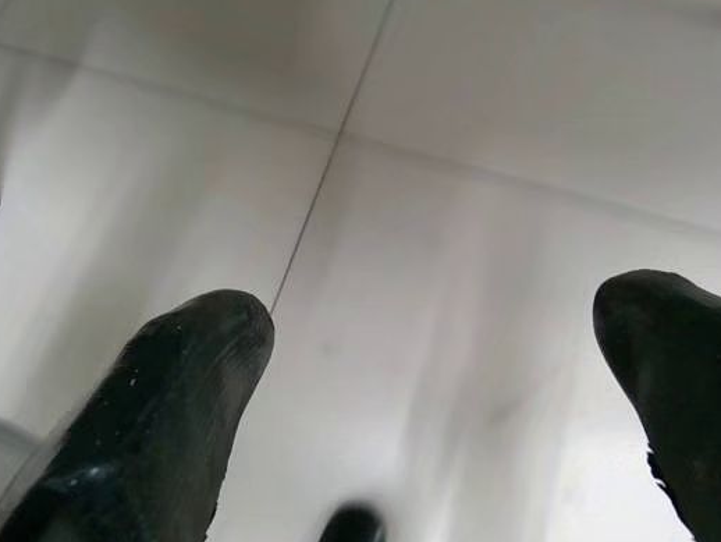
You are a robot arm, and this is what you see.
- Please identify which of the spot at (674,481) and the spot at (299,197) is nearest the camera.
a. the spot at (674,481)
b. the spot at (299,197)
- a
- The spot at (704,425) or the spot at (145,162): which one is farther away from the camera?
a. the spot at (704,425)
b. the spot at (145,162)
- b
- Please give distance of the spot at (704,425) from the spot at (46,211).
a. 903 mm
b. 1280 mm
- a
- Could you work out the distance between the spot at (674,481) and the spot at (299,197)?
a. 505 mm
b. 1067 mm
c. 348 mm
d. 734 mm
- d
- What's the camera's distance to the spot at (46,211)?
a. 422 mm
b. 820 mm
- b
- Distance of the spot at (337,49) from the lens?
a. 1826 mm
b. 859 mm
- b
